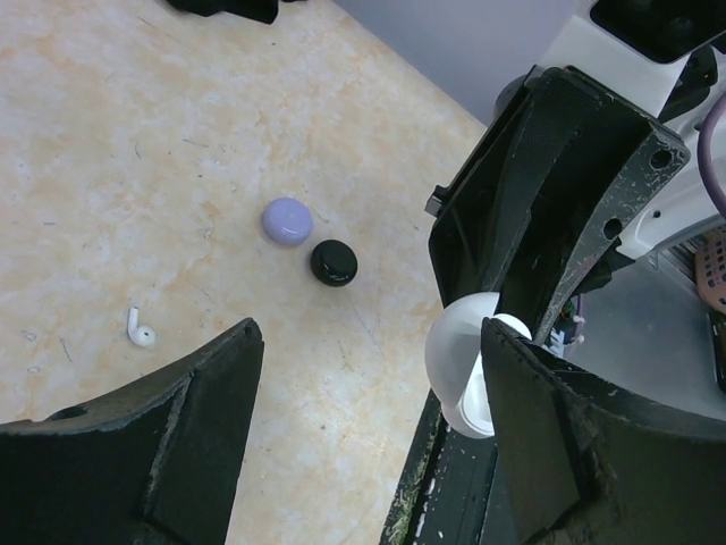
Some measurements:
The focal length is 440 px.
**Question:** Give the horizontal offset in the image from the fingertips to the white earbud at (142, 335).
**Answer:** 173 mm to the left

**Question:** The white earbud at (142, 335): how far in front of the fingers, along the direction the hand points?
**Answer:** About 96 mm

